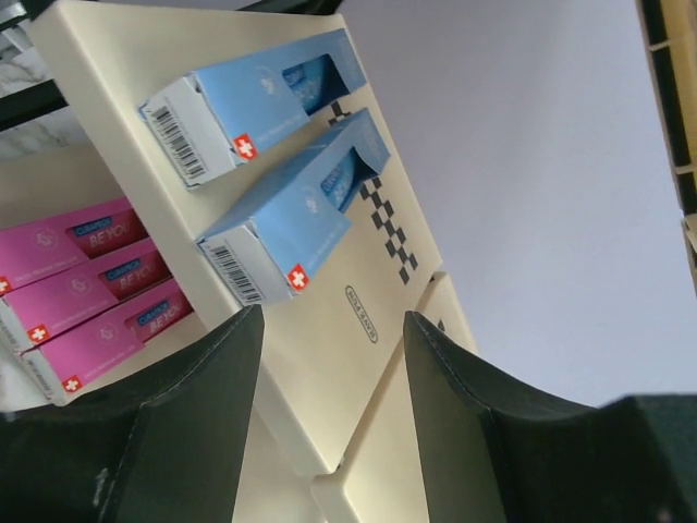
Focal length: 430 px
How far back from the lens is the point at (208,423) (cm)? 9.6 cm
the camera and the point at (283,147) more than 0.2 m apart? Yep
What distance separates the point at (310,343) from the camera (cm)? 22.1 cm
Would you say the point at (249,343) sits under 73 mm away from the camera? Nope
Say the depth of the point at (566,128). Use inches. 14.9 in
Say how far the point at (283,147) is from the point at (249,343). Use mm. 144 mm
